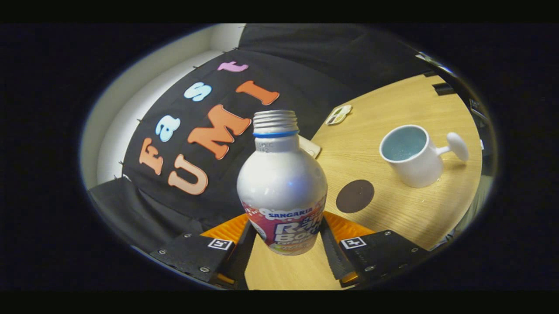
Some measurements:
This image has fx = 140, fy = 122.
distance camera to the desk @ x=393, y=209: 13.5 centimeters
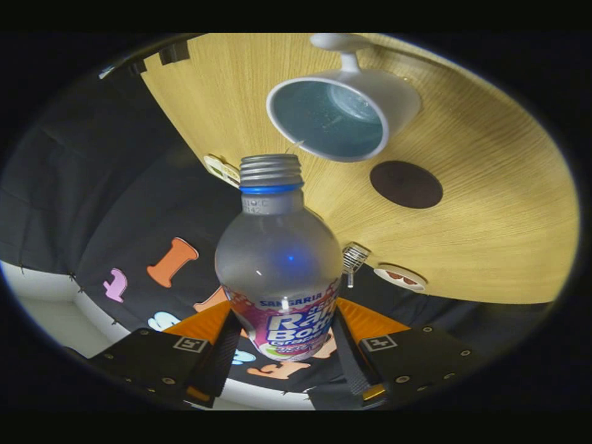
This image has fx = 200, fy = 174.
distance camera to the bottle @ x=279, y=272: 8.0 centimeters
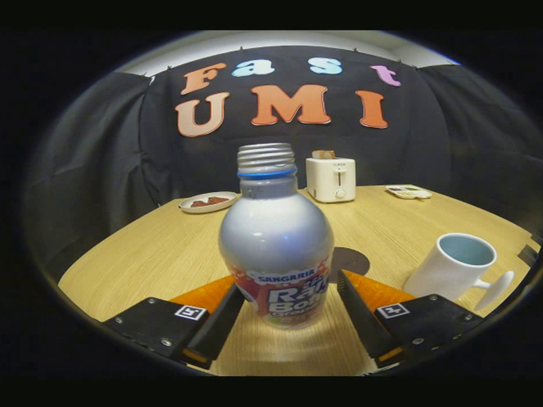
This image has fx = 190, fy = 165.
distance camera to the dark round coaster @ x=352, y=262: 19.6 centimeters
